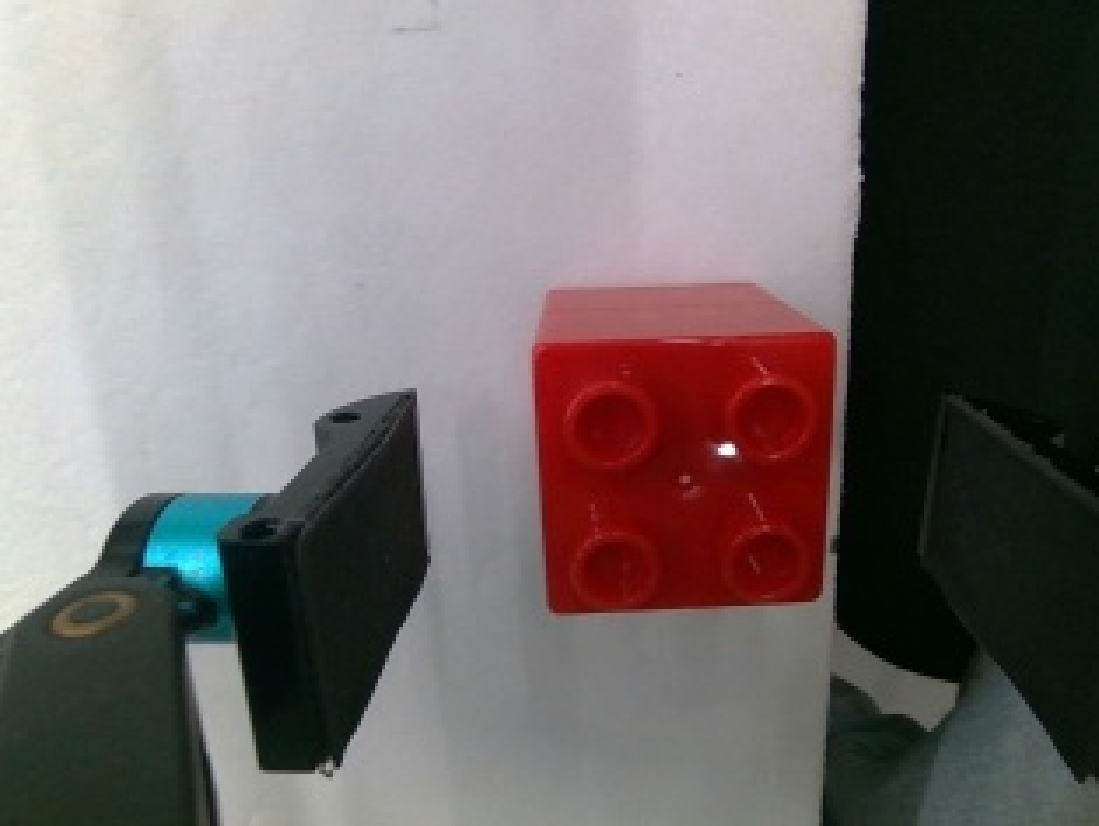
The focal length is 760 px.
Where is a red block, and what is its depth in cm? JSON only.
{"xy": [684, 446], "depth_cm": 7.5}
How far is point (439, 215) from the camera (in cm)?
11.7
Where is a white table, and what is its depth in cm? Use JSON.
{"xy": [124, 211], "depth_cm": 11.7}
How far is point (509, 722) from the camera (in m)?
0.141
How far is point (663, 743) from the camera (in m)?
0.142
